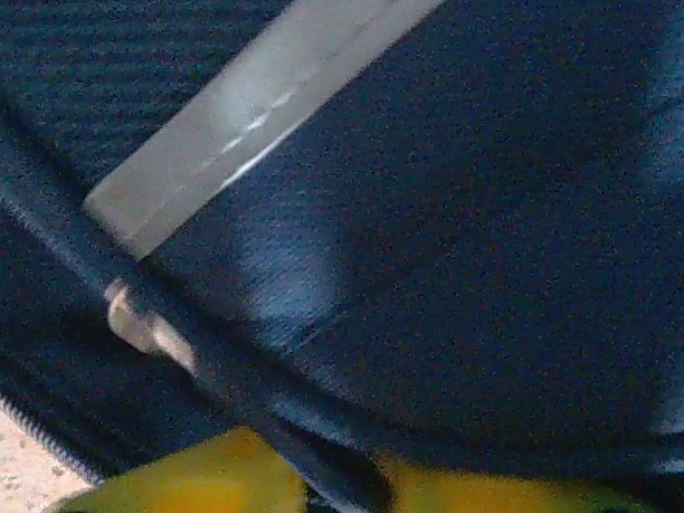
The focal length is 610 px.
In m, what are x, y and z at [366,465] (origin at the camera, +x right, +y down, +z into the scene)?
(0.003, 0.025, 0.073)

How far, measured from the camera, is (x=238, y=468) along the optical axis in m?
0.074

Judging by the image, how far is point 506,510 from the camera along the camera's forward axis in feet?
0.232

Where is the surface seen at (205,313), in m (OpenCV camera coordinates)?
(-0.017, 0.007, 0.075)

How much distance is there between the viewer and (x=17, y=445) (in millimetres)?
161

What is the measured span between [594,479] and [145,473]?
52 mm

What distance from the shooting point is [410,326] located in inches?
2.80

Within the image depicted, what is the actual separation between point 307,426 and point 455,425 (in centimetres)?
1.7

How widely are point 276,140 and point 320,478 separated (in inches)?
1.54

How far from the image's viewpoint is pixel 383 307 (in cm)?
7.1

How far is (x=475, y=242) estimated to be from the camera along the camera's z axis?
6.9 centimetres

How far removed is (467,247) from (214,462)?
0.040m

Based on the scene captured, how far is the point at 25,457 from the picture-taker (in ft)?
0.526

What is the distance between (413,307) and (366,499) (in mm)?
23

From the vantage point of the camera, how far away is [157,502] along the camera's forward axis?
2.75 inches

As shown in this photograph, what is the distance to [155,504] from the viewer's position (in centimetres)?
6.9

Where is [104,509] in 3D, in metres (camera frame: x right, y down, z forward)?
(-0.025, 0.027, 0.066)

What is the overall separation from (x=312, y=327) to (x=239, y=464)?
19mm
